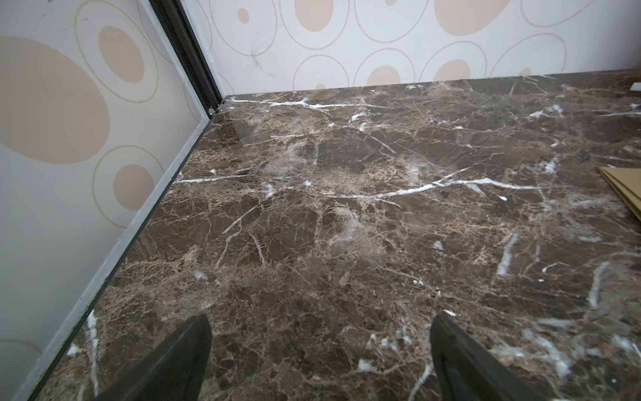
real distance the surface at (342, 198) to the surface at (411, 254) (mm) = 82
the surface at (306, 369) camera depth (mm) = 148
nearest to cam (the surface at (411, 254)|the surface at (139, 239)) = surface at (411, 254)
